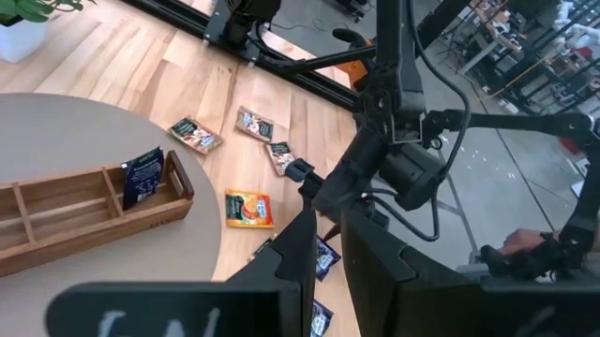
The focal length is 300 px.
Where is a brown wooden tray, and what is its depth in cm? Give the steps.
Location: (63, 216)
Edges: (78, 173), (100, 244)
Size in pixels = sqrt((100 - 78)**2 + (244 - 173)**2) = 74 px
Physical size ~ 8.5 cm
Distance from the camera = focal length * physical size / size in pixels = 300 * 8.5 / 74 = 34.5 cm
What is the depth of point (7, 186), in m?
0.297
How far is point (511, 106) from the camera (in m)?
4.923
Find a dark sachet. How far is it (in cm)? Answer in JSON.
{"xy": [142, 168], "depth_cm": 36.2}
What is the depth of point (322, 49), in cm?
284.8
